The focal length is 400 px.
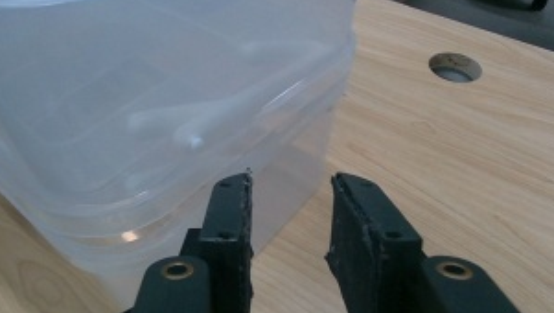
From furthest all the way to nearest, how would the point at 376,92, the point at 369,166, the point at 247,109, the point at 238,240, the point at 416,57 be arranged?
the point at 416,57 → the point at 376,92 → the point at 369,166 → the point at 247,109 → the point at 238,240

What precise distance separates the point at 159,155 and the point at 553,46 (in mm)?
1727

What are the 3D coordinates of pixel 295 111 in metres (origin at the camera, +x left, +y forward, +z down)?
(-0.009, 0.205, -0.023)

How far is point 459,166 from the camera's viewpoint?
0.32m

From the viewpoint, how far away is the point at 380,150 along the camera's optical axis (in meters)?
0.33

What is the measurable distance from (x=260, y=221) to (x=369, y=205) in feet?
0.52

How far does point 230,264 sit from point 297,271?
0.604 ft

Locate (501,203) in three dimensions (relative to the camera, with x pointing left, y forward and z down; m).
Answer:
(-0.161, 0.292, 0.034)

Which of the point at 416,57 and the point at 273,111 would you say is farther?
the point at 416,57

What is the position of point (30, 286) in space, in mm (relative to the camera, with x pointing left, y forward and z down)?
(156, 240, 82)

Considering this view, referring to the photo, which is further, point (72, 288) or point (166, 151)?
point (72, 288)

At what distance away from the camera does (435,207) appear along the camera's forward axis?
0.29 meters

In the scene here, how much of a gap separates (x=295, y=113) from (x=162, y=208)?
0.09m

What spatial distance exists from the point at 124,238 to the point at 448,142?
0.27 metres

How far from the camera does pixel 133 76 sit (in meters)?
0.13

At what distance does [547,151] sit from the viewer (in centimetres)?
32.7

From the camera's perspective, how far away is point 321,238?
0.27 metres

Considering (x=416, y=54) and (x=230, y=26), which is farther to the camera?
(x=416, y=54)

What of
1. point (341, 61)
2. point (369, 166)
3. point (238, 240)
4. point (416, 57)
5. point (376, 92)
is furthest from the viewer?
point (416, 57)

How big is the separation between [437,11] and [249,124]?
67.07 inches

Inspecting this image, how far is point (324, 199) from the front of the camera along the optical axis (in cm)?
29.1

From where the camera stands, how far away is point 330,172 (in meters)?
0.31

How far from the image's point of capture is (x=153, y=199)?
0.505 feet
